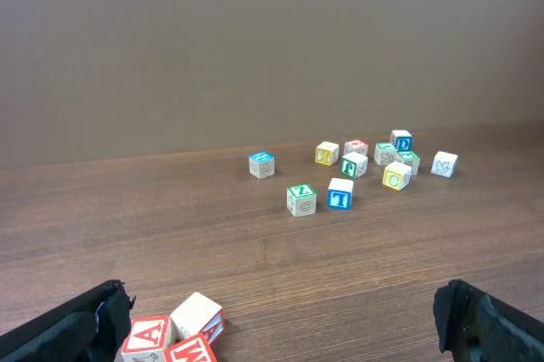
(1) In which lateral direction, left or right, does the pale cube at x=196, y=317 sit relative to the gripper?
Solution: Left.
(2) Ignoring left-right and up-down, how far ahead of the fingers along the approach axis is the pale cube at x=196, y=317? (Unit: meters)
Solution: Approx. 0.112 m.
